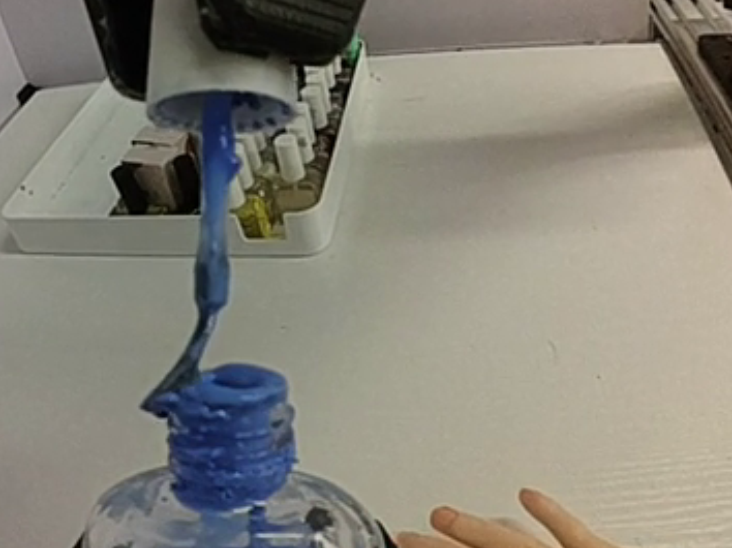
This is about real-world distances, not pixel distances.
**Question:** How far do you reckon the spot at pixel 352,489 is from the spot at pixel 503,226? Round it.
**Answer:** around 22 centimeters

**Question:** distance camera the spot at pixel 336,17
Round it.
**Answer:** around 7 centimeters

**Question:** Please tell me the depth of the spot at pixel 493,118 as seen from the camera. Round it.
**Answer:** around 58 centimeters

